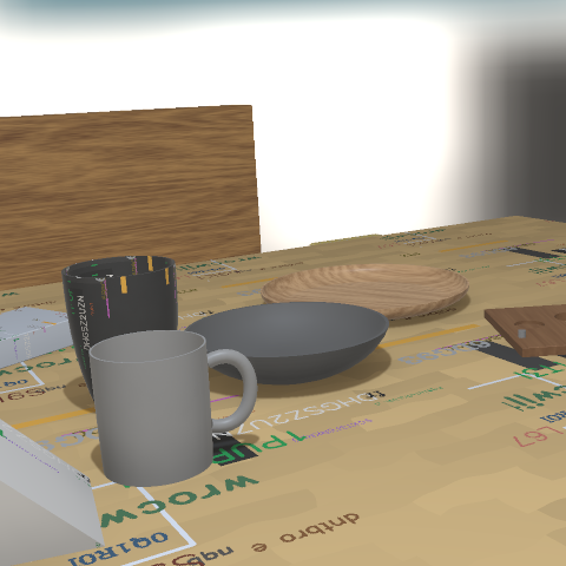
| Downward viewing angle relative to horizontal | 12° |
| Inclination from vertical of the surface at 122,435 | 1° |
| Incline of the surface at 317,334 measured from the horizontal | 36° |
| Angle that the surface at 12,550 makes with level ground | 90° |
